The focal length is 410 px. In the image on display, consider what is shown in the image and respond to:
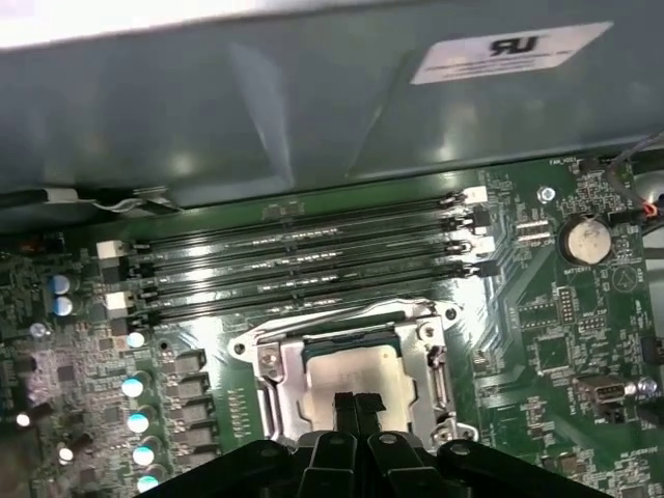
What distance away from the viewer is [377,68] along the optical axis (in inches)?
2.78

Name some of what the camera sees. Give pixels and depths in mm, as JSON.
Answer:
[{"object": "lowered cpu cover", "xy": [278, 377], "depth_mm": 175}]

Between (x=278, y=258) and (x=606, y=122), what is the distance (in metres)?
0.133

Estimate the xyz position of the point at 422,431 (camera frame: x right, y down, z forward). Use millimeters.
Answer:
(40, 76, 176)

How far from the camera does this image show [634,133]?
17.2cm

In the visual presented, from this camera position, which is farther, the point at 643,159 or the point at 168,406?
the point at 643,159

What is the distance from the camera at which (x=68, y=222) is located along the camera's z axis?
0.169 metres

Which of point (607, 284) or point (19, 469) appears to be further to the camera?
point (607, 284)

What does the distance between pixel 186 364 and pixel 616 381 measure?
0.186 m

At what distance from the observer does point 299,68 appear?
0.220 feet

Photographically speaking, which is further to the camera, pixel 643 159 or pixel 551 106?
pixel 643 159

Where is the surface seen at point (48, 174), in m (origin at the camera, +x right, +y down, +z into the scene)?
(-0.078, -0.022, 0.113)

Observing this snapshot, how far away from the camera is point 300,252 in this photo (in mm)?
178

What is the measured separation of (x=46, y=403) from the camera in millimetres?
174

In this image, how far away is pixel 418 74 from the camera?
0.246ft

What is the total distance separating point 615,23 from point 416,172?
0.109 metres

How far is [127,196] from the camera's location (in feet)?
0.505

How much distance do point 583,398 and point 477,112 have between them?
0.155m
